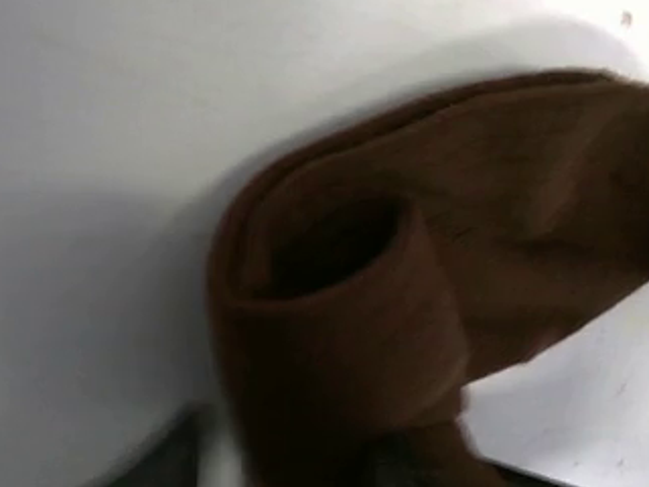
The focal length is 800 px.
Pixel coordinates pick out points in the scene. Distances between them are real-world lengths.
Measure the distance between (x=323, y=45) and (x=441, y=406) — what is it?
0.070 metres

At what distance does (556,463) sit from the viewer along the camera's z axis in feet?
0.823

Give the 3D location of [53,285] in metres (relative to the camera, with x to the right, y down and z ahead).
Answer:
(-0.045, 0.007, 0.132)

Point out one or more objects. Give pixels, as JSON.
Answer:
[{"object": "short tube", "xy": [343, 283]}]

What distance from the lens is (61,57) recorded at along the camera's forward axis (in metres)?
0.120

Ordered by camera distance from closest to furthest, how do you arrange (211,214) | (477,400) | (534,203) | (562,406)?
(211,214)
(534,203)
(477,400)
(562,406)

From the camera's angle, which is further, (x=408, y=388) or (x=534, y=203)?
(x=534, y=203)

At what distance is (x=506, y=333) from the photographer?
18.3 centimetres

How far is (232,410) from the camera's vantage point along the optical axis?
0.464ft

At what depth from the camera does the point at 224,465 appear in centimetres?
16.9

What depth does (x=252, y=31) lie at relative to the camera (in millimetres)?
137

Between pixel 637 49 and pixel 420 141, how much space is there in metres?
0.077

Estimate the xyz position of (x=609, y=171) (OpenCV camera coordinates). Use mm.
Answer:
(62, -15, 177)

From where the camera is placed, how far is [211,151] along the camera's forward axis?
0.460 feet

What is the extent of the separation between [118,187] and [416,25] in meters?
0.065

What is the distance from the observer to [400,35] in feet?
0.507

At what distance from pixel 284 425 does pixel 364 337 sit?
0.84 inches

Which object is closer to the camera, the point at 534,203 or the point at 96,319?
the point at 96,319
